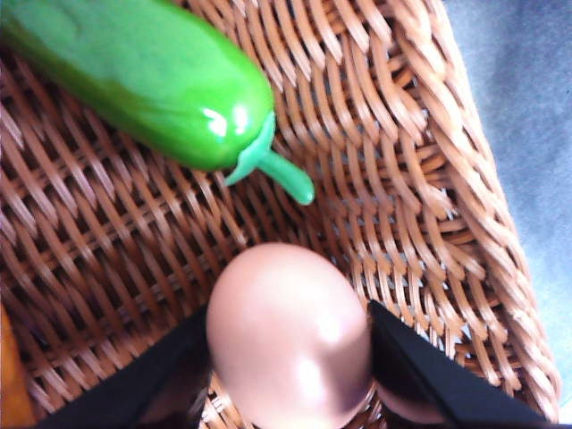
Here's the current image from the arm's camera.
Q: Find the green toy cucumber and give the pixel. Format: JSON
A: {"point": [135, 77]}
Q: How far does the egg lie from the point of view of this shot, in inches? A rough figure will do. Format: JSON
A: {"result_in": 4}
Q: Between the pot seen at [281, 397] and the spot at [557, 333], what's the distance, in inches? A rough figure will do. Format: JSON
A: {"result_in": null}
